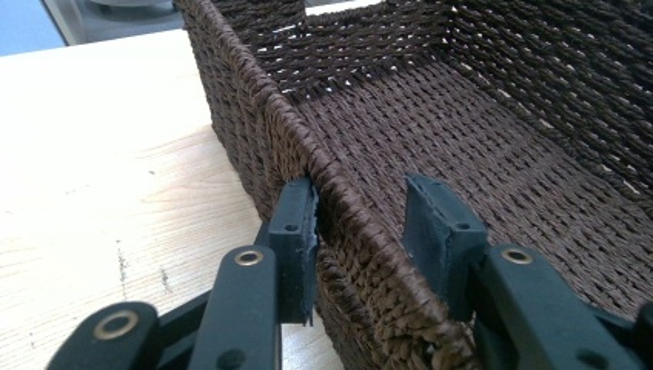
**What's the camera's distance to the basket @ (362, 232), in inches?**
Estimated at 3.1 in.

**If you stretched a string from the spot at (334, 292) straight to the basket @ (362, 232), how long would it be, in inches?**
Estimated: 1.7 in.

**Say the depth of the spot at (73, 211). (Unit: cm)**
Its depth is about 21.5 cm.

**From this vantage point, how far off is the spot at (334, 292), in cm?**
11.1 cm or so.

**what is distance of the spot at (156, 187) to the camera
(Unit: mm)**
233 mm, roughly.

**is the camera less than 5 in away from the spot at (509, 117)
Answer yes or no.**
No

